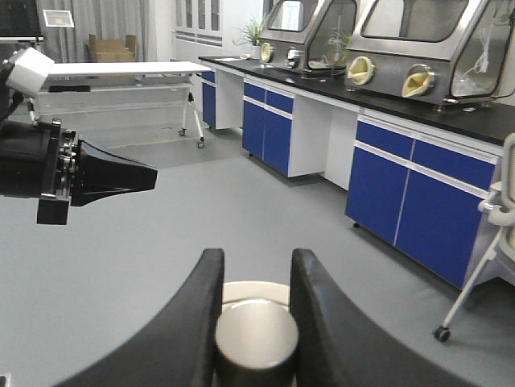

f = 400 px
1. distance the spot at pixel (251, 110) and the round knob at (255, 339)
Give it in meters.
3.18 m.
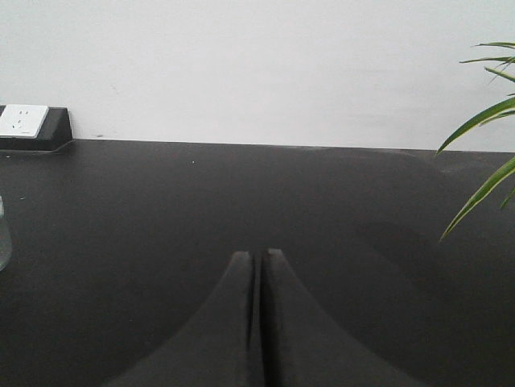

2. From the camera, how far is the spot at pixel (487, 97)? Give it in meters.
0.85 m.
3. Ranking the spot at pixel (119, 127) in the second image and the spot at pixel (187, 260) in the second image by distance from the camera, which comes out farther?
The spot at pixel (119, 127) in the second image.
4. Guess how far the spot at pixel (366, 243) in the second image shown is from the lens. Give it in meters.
0.51 m.
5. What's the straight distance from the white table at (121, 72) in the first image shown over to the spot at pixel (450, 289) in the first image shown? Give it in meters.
2.81 m.
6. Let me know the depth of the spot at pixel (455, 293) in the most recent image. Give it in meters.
0.42 m.
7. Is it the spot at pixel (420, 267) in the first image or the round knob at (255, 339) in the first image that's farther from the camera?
The spot at pixel (420, 267) in the first image.
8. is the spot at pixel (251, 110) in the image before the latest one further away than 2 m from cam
Yes.
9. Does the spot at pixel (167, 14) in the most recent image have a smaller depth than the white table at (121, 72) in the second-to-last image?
Yes.
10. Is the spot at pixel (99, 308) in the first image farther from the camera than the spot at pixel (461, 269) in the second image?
Yes.
